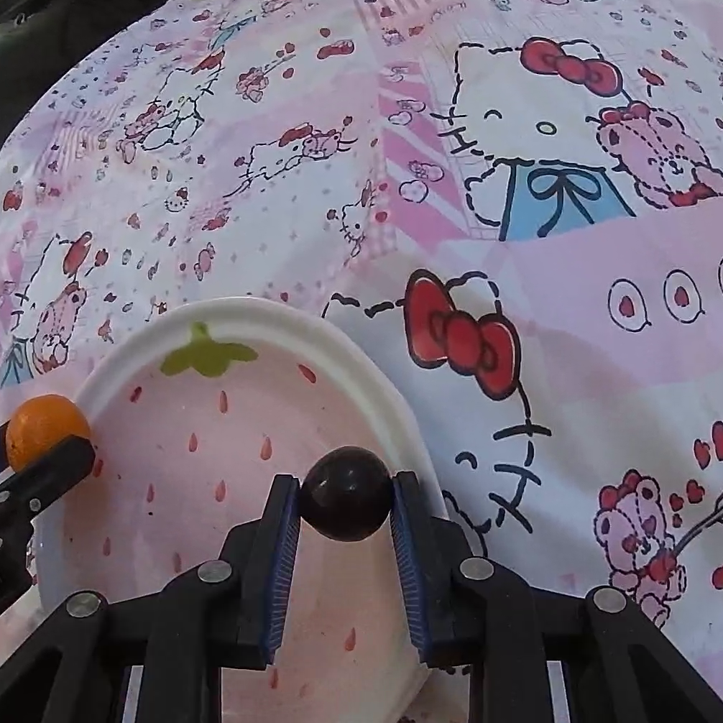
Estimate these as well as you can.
> need width of the small dark plum at x=346, y=492
Tell me briefly.
Maybe 0.024 m.
> Taking depth into account, what's the distance between the pink cat-print sheet at x=650, y=257 and the small dark plum at x=346, y=492? Tell me briefly.
0.121 m or so.
